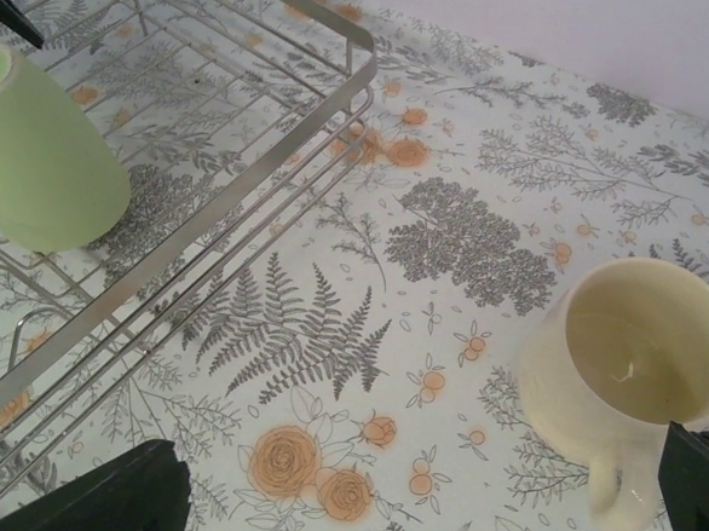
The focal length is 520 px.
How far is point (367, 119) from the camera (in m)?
0.422
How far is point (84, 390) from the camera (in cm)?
31.4
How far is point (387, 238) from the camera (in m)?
0.370
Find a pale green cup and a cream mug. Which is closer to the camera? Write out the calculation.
Pale green cup: pixel (4, 134), depth ≈ 25.7 cm
Cream mug: pixel (630, 358), depth ≈ 32.6 cm
Comparison: 25.7 < 32.6
Answer: pale green cup
